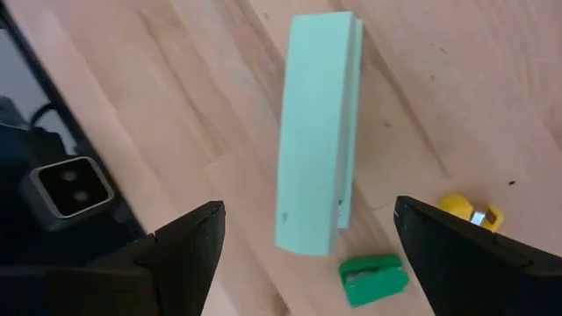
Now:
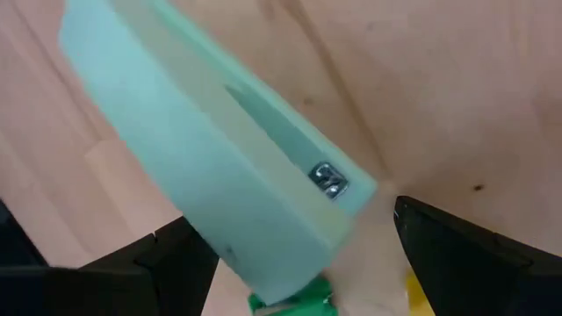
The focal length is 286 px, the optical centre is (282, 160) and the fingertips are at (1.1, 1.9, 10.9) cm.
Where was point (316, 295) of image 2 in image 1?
[391, 265]
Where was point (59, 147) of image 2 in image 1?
[183, 160]
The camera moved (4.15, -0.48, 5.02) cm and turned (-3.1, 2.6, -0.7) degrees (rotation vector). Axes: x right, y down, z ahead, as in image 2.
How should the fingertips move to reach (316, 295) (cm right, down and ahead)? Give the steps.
Same point in image 1: (391, 265)
Lens distortion: small
Corrected for the turn = (391, 265) rotated by (3.1, -2.6, 0.7) degrees = (373, 247)
Shift in x = 373 - 316 = 57 px
Pixels from centre = 373 - 282 = 91 px
Depth = (focal length · move right - pixels from centre · move ahead) / shift = (286 · 4.15 - 91 · 5.02) / 57 = (1186.9 - 456.82) / 57 = 730.08 / 57 = 12.8 cm
Right of the camera = (x - centre x) · depth / focal length = (316 - 282) · 12.8 / 286 = 1.5 cm
Down from the camera = (y - centre y) · depth / focal length = (295 - 160) · 12.8 / 286 = 6.0 cm
Offset = (right, down, depth) - fingertips = (1.5, 6.0, 12.8) - (1.1, 1.9, 10.9) = (0.4, 4.1, 1.9) cm
Between the fingers? no
